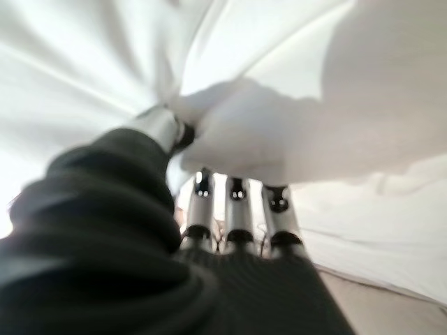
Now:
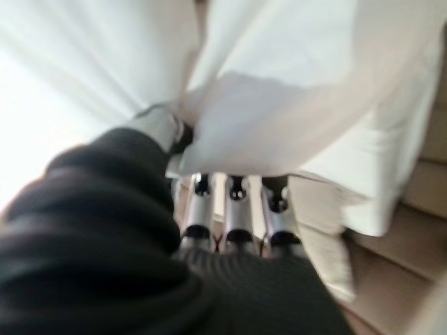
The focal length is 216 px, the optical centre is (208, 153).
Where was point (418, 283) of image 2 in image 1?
out of view
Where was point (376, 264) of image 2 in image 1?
out of view
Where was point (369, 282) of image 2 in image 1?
out of view
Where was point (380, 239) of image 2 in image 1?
out of view
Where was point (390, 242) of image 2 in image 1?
out of view
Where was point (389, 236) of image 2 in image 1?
out of view
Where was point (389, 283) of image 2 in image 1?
out of view
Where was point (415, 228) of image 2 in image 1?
out of view
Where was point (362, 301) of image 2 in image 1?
out of view
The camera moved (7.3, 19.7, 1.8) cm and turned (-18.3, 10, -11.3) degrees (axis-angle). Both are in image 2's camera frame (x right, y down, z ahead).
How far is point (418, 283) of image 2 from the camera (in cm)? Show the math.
In image 1: out of view, so can't triangulate
Depth by eye ≈ 58.8 cm
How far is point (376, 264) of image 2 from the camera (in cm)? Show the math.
In image 1: out of view, so can't triangulate
Depth by eye ≈ 65.3 cm
